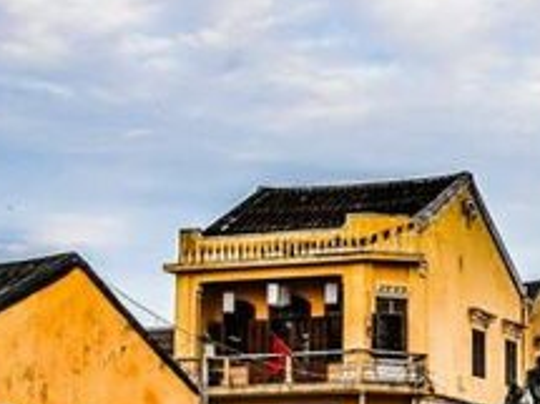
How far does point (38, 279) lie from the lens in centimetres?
2644

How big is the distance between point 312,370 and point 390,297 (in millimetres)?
2325

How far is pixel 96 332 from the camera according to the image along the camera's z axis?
27.5 m

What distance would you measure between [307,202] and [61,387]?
18533mm

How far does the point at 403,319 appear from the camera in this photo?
39533 millimetres

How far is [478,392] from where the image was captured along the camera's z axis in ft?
140

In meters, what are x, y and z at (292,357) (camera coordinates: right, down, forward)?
(0.50, 3.40, 39.67)

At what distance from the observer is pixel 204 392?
29311mm

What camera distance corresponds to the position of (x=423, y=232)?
39.8m

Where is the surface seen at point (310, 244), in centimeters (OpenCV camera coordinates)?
(90, 95, 4031)

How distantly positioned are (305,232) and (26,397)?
1552 cm

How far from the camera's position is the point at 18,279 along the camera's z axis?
26.8 meters

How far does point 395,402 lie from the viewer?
39093 mm

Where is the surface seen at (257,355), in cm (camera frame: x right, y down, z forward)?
(-27, 340, 4035)

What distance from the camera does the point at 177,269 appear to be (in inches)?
1644
